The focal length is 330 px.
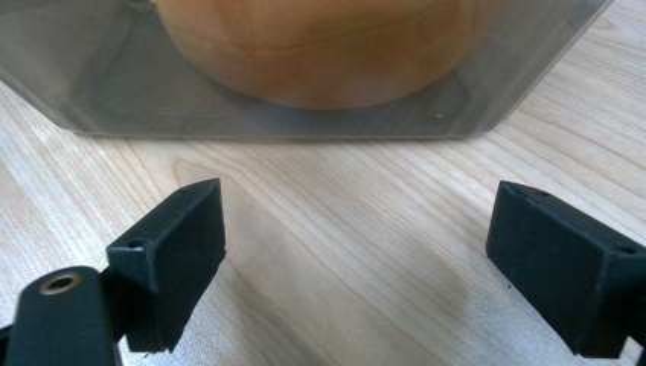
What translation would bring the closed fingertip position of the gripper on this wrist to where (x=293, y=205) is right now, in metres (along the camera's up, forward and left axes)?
(-0.002, 0.010, 0.020)

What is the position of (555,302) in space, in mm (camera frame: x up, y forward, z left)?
(-26, 70, -50)

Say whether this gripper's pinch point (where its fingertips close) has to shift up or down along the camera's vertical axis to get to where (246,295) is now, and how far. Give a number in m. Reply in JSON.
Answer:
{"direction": "down", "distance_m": 0.029}

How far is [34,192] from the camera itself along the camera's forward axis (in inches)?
4.85

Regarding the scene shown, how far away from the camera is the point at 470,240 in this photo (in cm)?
11.6

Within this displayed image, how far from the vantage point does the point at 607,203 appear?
4.90 inches

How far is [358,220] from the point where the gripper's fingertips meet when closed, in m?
0.011

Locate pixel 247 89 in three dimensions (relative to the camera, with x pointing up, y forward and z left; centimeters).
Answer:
(3.0, 10.5, 2.4)

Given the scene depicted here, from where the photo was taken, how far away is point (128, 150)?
134 millimetres

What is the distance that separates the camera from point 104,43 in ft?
0.288

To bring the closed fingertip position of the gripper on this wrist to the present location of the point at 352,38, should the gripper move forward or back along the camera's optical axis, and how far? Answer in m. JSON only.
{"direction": "back", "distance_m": 0.027}

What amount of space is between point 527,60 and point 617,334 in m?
0.072

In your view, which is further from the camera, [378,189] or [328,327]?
[378,189]

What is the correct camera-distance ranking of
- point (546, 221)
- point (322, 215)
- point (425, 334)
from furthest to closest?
point (322, 215) → point (425, 334) → point (546, 221)

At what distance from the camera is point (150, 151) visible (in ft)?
0.439

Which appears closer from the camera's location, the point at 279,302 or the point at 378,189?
the point at 279,302

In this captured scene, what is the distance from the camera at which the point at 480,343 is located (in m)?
0.098

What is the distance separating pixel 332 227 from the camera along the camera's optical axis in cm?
11.7

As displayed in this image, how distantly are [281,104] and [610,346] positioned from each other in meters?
0.102

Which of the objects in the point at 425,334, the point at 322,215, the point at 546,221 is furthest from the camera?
the point at 322,215

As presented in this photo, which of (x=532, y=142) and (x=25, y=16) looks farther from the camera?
(x=532, y=142)

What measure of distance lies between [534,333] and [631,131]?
0.108 m

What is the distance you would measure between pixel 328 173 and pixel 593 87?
138mm

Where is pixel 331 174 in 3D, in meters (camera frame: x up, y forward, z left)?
(0.003, 0.129, -0.003)

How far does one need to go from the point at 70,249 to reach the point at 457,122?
0.474ft

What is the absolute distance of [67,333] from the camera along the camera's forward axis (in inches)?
1.88

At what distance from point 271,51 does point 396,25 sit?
33mm
